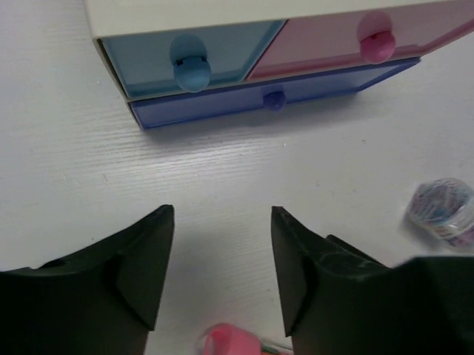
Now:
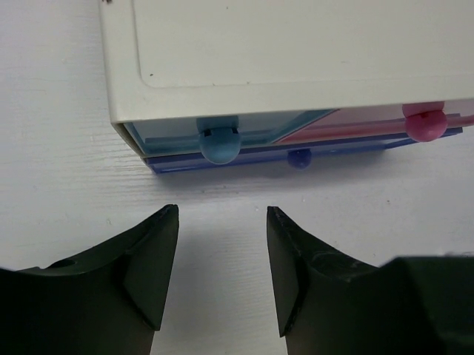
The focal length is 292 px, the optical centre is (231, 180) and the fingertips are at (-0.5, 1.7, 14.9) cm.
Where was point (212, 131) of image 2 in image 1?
[184, 60]
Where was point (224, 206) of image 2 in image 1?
[211, 156]
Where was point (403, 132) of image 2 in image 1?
[362, 63]
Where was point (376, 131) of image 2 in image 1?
[337, 62]
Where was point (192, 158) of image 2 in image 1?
[173, 100]
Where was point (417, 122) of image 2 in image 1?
[369, 44]
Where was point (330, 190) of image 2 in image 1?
[308, 134]
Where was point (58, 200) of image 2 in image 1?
[55, 162]
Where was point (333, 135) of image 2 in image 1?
[299, 70]
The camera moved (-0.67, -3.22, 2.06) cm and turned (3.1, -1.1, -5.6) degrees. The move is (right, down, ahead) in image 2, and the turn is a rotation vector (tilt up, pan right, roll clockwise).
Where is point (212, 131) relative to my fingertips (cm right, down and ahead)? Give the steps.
Same point in image 1: (184, 60)
Lens distortion: small
Corrected for the turn = (184, 60) rotated by (-3.1, 1.1, 5.6) degrees = (202, 75)
Disparity in y = 75 - 131 = -56 px
Pixels from centre = 75 - 180 = -105 px
Depth = (focal length * move down - pixels from centre * move ahead) / disparity = (292 * (-3.22) - (-105) * 2.06) / (-56) = (-940.24 - (-216.3)) / (-56) = -723.94 / (-56) = 12.9 cm
Right of the camera = (x - centre x) * depth / focal length = (212 - 231) * 12.9 / 292 = -0.8 cm
Down from the camera = (y - centre y) * depth / focal length = (131 - 180) * 12.9 / 292 = -2.2 cm
Offset = (right, down, depth) - fingertips = (-0.8, -2.2, 12.9) - (-0.5, 1.7, 14.9) = (-0.3, -3.9, -2.0) cm
Would the fingertips close on that exact spot? no
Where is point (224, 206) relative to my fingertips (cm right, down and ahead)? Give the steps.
Same point in image 1: (211, 156)
Lens distortion: small
Corrected for the turn = (211, 156) rotated by (-3.1, 1.1, 5.6) degrees = (218, 170)
Disparity in y = 170 - 206 = -36 px
Pixels from centre = 170 - 180 = -10 px
Depth = (focal length * move down - pixels from centre * move ahead) / disparity = (292 * (-3.22) - (-10) * 2.06) / (-36) = (-940.24 - (-20.6)) / (-36) = -919.64 / (-36) = 25.5 cm
Right of the camera = (x - centre x) * depth / focal length = (224 - 231) * 25.5 / 292 = -0.6 cm
Down from the camera = (y - centre y) * depth / focal length = (206 - 180) * 25.5 / 292 = 2.3 cm
Offset = (right, down, depth) - fingertips = (-0.6, 2.3, 25.5) - (-0.5, 1.7, 14.9) = (-0.1, 0.6, 10.6) cm
Would the fingertips close on that exact spot? no
